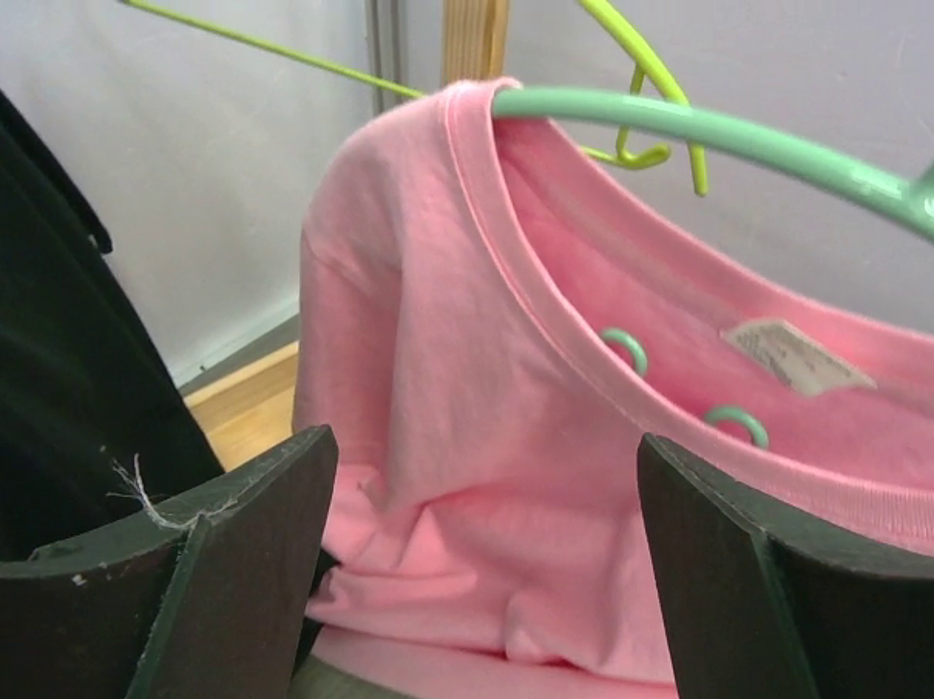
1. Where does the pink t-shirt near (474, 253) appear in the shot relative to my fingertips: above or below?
above
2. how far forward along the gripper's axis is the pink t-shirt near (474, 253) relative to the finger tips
9.1 cm
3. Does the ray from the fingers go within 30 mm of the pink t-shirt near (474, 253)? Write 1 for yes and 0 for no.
1
